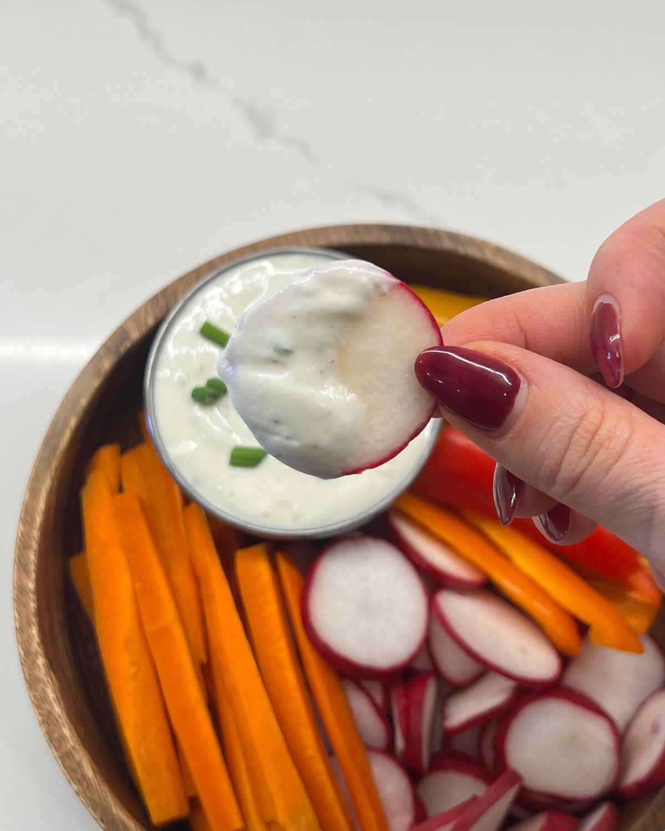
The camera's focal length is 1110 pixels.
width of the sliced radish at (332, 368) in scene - 3.9 cm
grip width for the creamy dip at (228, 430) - 7.0 cm
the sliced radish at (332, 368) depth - 20.2 cm
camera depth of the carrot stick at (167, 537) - 28.5 cm
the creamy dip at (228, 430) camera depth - 29.0 cm
